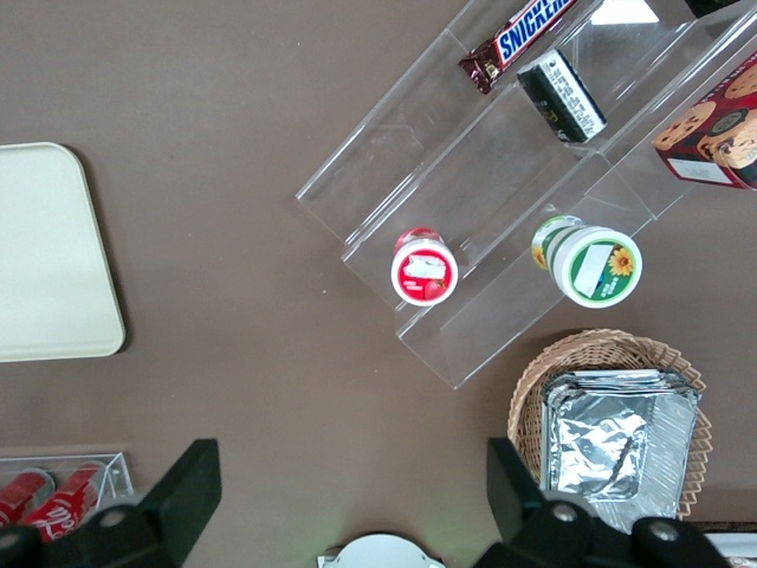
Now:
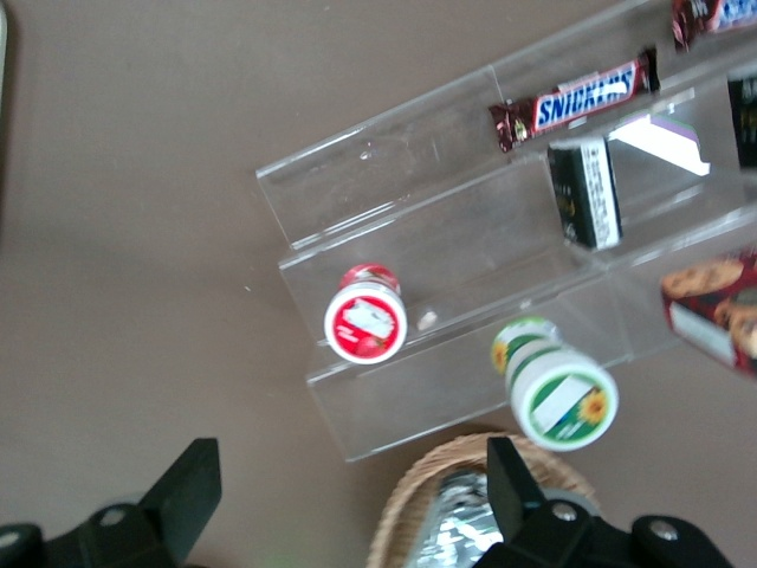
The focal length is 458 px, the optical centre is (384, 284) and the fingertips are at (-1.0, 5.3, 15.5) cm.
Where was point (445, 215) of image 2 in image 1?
[456, 166]
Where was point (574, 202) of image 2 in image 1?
[553, 111]
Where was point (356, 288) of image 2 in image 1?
[406, 247]
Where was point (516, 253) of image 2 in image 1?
[527, 172]
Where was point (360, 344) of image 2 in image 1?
[425, 290]
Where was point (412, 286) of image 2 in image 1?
[451, 233]
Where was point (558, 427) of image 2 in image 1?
[600, 288]
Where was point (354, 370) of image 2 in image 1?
[430, 313]
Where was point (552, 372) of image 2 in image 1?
[576, 247]
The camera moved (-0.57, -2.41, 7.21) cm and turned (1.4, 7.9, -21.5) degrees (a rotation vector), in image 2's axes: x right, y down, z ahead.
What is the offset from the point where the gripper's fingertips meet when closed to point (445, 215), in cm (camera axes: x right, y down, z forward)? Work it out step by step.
In image 1: (456, 166)
Lens distortion: small
With the camera's turn undone = (456, 166) rotated by (-1.4, -7.9, 21.5) degrees = (429, 202)
Shift in x = 429 - 445 = -16 px
Pixels from centre = 429 - 384 = 45 px
Depth = (focal length · move right - pixels from centre · move ahead) / shift = (458 · (-0.57) - 45 · 7.21) / (-16) = (-261.06 - 324.45) / (-16) = -585.51 / (-16) = 36.6 cm
Right of the camera = (x - centre x) · depth / focal length = (445 - 384) · 36.6 / 458 = 4.9 cm
Down from the camera = (y - centre y) · depth / focal length = (215 - 284) · 36.6 / 458 = -5.5 cm
Offset = (right, down, depth) - fingertips = (4.9, -5.5, 36.6) - (-1.0, 5.3, 15.5) = (5.9, -10.8, 21.1) cm
If I closed now, would that point be between the fingertips? no
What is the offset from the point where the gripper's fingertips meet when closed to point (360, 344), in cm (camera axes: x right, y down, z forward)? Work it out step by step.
In image 1: (425, 290)
Lens distortion: small
With the camera's turn undone = (425, 290) rotated by (-1.4, -7.9, 21.5) degrees = (356, 304)
Shift in y = 304 - 344 = -40 px
Pixels from centre = 304 - 284 = 20 px
Depth = (focal length · move down - pixels from centre · move ahead) / shift = (458 · (-2.41) - 20 · 7.21) / (-40) = (-1103.78 - 144.2) / (-40) = -1247.98 / (-40) = 31.2 cm
Right of the camera = (x - centre x) · depth / focal length = (360 - 384) · 31.2 / 458 = -1.6 cm
Down from the camera = (y - centre y) · depth / focal length = (344 - 284) · 31.2 / 458 = 4.1 cm
Offset = (right, down, depth) - fingertips = (-1.6, 4.1, 31.2) - (-1.0, 5.3, 15.5) = (-0.6, -1.2, 15.7) cm
If I closed now, would that point be between the fingertips? no
